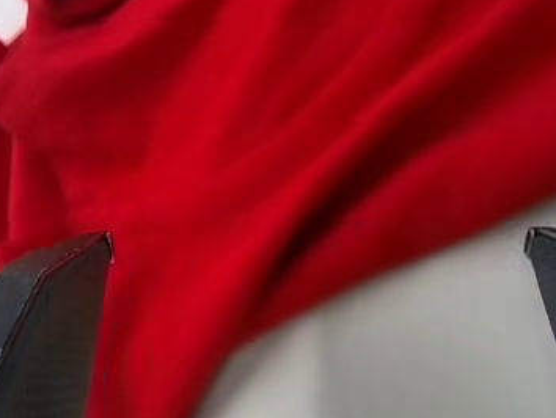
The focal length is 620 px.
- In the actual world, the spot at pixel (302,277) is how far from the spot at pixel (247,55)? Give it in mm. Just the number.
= 57
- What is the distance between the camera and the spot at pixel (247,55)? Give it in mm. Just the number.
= 151
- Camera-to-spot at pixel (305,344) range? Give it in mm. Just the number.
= 136
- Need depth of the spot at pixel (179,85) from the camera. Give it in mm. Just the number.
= 173
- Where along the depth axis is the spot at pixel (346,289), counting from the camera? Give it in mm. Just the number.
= 129
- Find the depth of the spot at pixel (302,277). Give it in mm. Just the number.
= 130
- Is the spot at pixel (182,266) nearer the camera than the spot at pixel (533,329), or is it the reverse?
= spot at pixel (533,329)
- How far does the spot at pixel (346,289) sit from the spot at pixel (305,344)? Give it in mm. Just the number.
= 17
